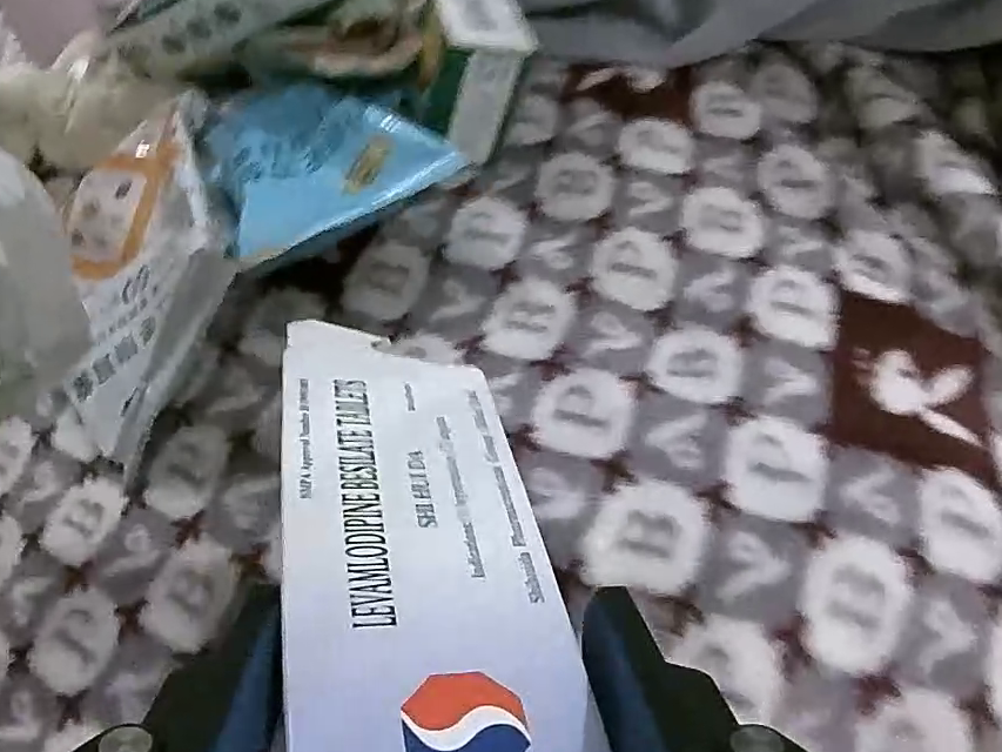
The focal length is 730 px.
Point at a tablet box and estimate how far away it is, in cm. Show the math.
Pixel: (421, 529)
Opposite edges: (280, 612), (563, 599)
Apparent span = √((563 − 280)² + (612 − 599)²) = 283 px
Real span ≈ 4.2 cm
Depth = focal length × real span / apparent span = 730 × 4.2 / 283 = 10.8 cm
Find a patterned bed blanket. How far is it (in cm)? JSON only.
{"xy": [832, 411], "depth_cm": 15.7}
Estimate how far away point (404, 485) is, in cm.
12.1
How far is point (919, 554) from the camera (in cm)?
12.8
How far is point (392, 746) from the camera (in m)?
0.084
